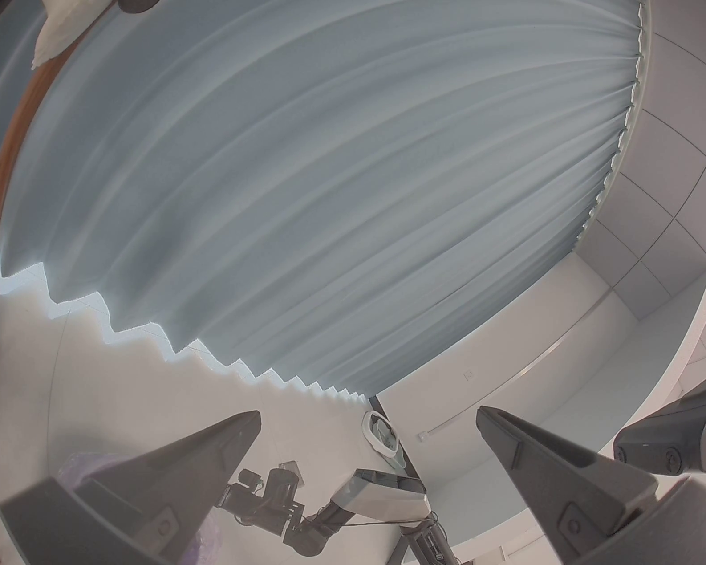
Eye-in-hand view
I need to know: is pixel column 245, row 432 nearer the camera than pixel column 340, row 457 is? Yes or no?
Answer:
yes
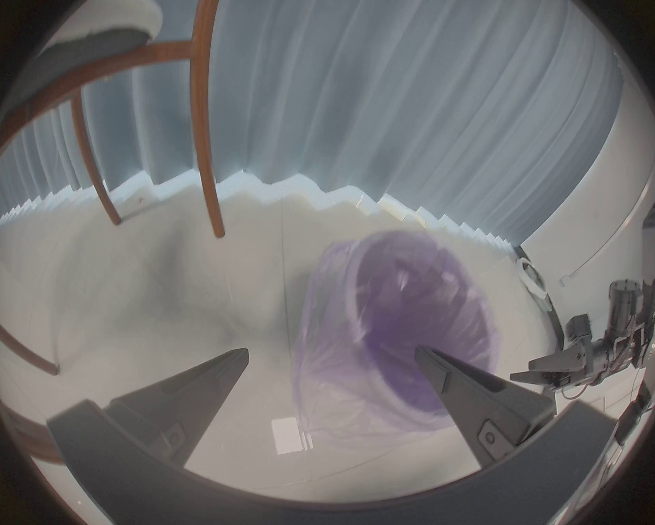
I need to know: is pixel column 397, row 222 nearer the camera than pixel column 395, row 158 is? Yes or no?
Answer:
no
